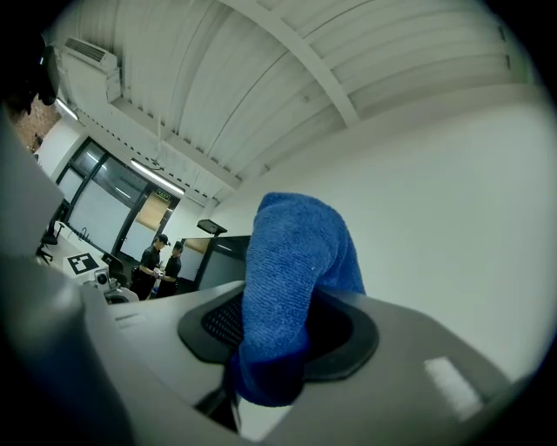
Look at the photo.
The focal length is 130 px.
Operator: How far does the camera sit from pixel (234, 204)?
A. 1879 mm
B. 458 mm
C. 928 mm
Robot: A
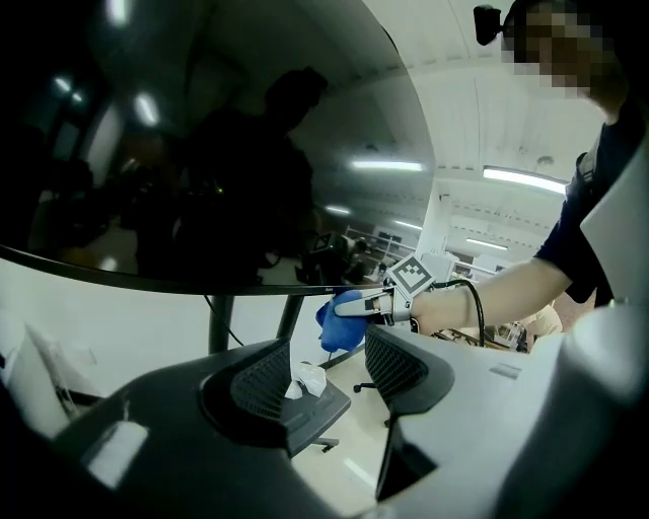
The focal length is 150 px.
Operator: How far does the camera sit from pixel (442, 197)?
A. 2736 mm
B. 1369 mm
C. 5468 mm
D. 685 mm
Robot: A
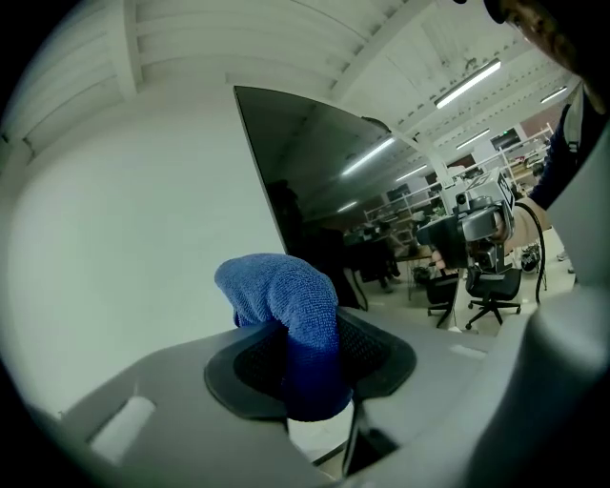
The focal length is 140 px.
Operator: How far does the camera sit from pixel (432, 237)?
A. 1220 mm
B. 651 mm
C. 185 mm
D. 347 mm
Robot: C
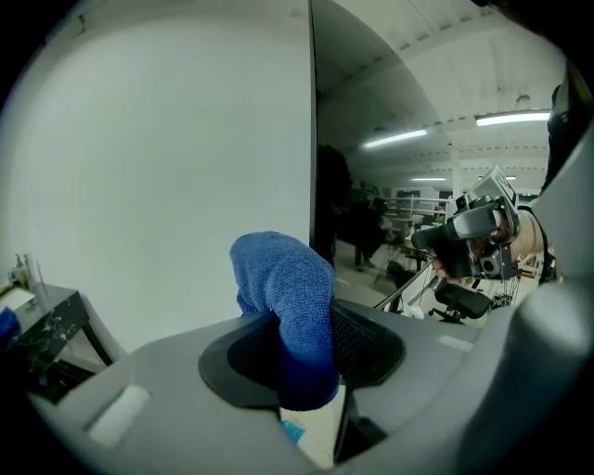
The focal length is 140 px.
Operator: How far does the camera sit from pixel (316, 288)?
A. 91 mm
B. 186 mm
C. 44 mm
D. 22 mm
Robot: A
